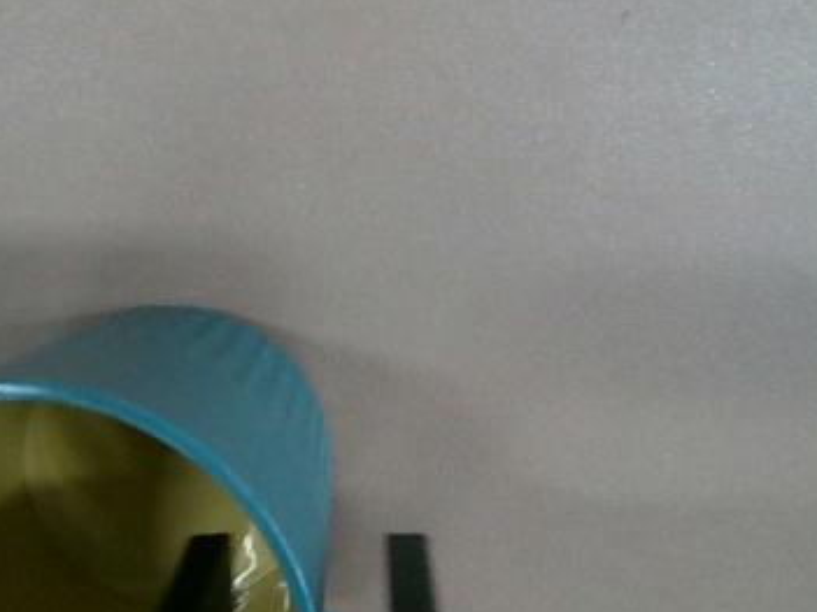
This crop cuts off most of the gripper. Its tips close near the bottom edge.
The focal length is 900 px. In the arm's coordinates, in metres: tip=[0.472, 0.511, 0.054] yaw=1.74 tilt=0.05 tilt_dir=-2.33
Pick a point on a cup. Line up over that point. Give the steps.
Cup: at (70, 557)
Going straight down, the gripper lands at: (307, 582)
Gap right in the picture: about -0.059 m
Gap up in the picture: about -0.013 m, ignoring height (the point only appears above the landing spot because of the viewpoint)
Picture right, in the arm's axes = (cos(yaw), sin(yaw)) = (cos(1.74), sin(1.74)) = (-0.168, 0.986)
Picture up, in the arm's axes = (-sin(yaw), cos(yaw)) = (-0.986, -0.168)
Move = gap right * picture right + gap up * picture up = -0.059 * (-0.168, 0.986) + (-0.013) * (-0.986, -0.168) = (0.023, -0.056) m
Goal = tip + move = (0.472, 0.511) + (0.023, -0.056) = (0.495, 0.455) m
Distance to move = sqrt(0.023^2 + (-0.056)^2) = 0.061 m
Lined up before moving (within 0.02 m)? 0.061 >= 0.02, so no
